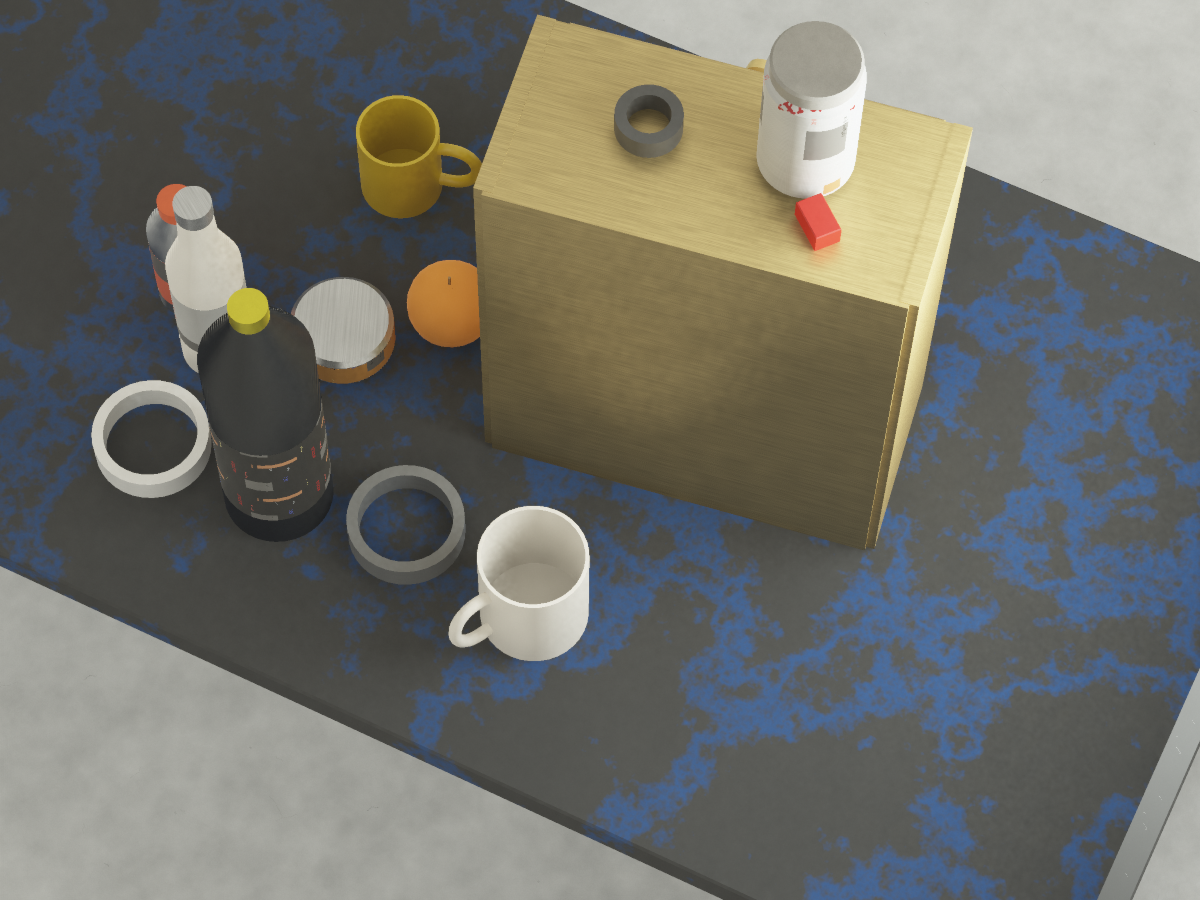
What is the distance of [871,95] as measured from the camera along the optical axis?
3951 millimetres

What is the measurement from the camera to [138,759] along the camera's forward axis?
3590mm

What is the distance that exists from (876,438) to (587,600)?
27.2cm

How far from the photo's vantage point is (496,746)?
2.74m

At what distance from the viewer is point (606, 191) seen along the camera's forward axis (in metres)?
2.50

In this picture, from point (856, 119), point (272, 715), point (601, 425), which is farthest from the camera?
point (272, 715)

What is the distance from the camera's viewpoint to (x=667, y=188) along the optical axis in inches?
98.46

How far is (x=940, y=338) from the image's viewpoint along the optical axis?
290.5cm

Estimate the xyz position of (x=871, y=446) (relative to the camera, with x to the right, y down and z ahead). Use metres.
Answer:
(0.204, -0.003, 2.658)

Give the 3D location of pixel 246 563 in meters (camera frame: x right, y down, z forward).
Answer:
(-0.281, 0.090, 2.809)

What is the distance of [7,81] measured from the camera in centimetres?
300.8

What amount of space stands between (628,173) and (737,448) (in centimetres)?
30.7

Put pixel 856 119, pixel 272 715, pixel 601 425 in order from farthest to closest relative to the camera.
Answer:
pixel 272 715 → pixel 601 425 → pixel 856 119

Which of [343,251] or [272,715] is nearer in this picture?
[343,251]

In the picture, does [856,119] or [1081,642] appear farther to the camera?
[1081,642]

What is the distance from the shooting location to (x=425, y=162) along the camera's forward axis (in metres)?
2.89

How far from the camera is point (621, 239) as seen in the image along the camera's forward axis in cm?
249.4

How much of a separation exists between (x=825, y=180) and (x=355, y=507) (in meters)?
0.54

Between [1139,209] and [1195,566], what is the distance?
1.14 m

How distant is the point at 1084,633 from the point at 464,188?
25.23 inches

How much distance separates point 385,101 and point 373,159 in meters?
0.06

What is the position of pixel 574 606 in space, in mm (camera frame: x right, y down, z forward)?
(-20, 120, 2714)
